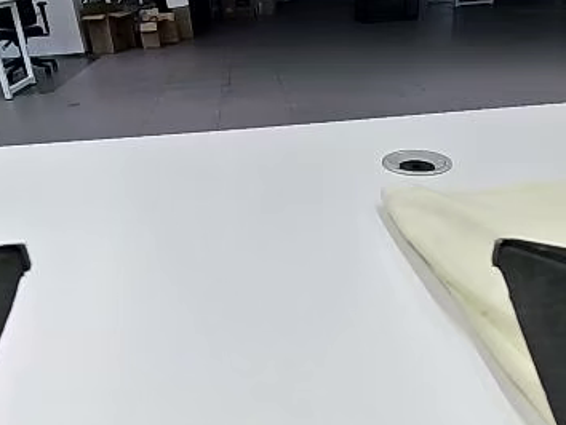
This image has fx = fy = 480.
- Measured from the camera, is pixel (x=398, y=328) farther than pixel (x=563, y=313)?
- Yes.
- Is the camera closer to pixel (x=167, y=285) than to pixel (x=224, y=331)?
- No.
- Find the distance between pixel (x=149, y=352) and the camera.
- 26.2 cm.
